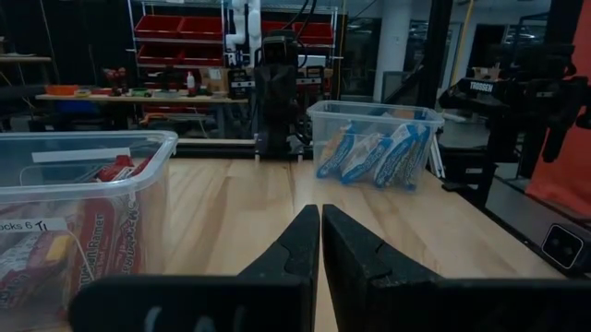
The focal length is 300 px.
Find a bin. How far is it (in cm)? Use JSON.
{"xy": [372, 137], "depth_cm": 58.9}
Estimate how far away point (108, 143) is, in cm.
38.2
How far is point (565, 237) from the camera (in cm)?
37.3
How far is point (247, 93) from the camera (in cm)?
59.7
